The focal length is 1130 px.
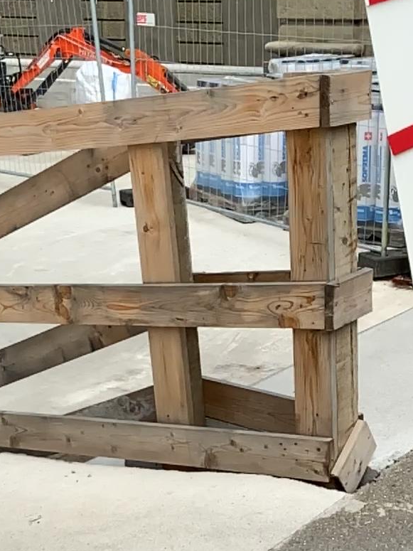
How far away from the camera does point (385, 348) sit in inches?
166

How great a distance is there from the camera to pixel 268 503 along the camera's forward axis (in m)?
3.04

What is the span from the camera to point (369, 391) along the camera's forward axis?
3.77m

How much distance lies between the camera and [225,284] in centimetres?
318

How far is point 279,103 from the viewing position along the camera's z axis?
117 inches

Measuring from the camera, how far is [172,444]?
3388 millimetres

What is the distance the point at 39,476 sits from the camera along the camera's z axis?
354 centimetres

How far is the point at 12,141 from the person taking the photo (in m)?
3.56

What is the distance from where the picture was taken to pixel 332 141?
2938 mm
